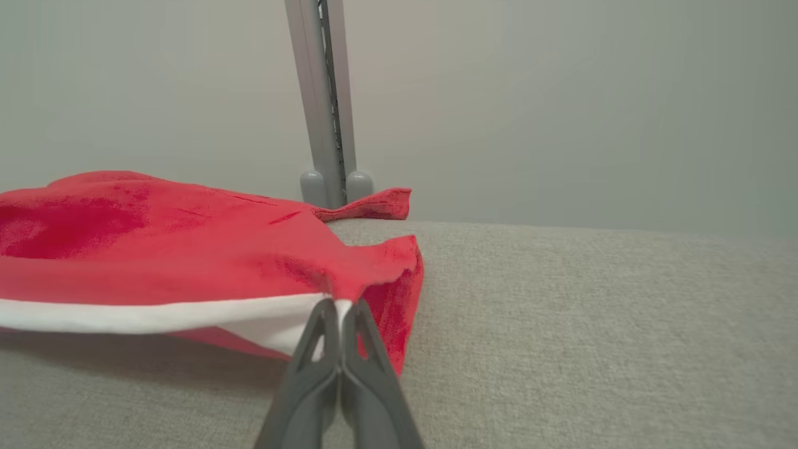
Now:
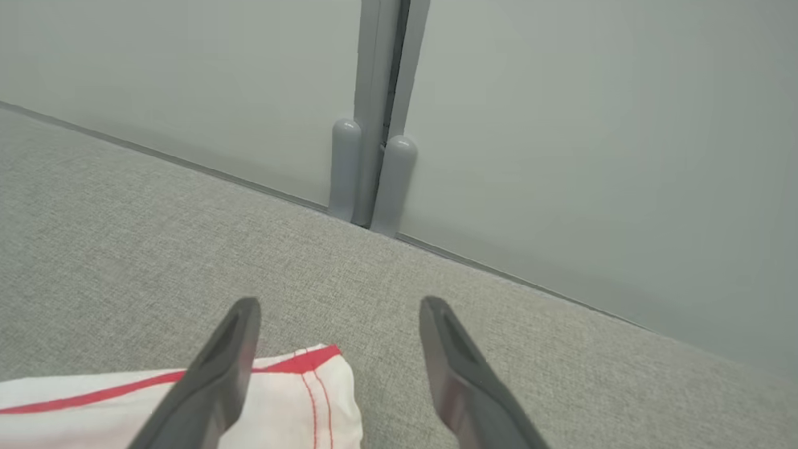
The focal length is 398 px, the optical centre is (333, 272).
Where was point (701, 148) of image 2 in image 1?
[577, 107]
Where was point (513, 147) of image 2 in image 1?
[442, 152]
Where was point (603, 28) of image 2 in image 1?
[469, 46]
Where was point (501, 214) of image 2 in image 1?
[454, 210]
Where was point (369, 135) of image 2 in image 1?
[330, 181]
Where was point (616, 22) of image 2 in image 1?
[477, 39]
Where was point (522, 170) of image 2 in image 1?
[456, 169]
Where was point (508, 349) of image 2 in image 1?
[444, 235]
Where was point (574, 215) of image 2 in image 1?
[510, 192]
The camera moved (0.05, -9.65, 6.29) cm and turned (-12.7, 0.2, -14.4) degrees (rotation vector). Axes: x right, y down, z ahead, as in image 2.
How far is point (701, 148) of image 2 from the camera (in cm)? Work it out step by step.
Same point in image 1: (577, 107)
Lens distortion: too large to triangulate
Estimated depth ≈ 34.1 cm
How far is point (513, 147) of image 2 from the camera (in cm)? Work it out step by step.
Same point in image 1: (442, 152)
Lens distortion: small
With the camera's turn undone = (442, 152) rotated by (12.7, -0.2, 14.4) degrees = (491, 83)
Parallax in y = 83 − 147 = -64 px
Pixels from centre = 83 − 272 = -189 px
Depth = (focal length × move down − pixels from centre × move ahead) ÷ parallax = (398 × (-9.65) − (-189) × 6.29) ÷ (-64) = (-3840.7 − (-1188.81)) ÷ (-64) = -2651.89 ÷ (-64) = 41.4 cm
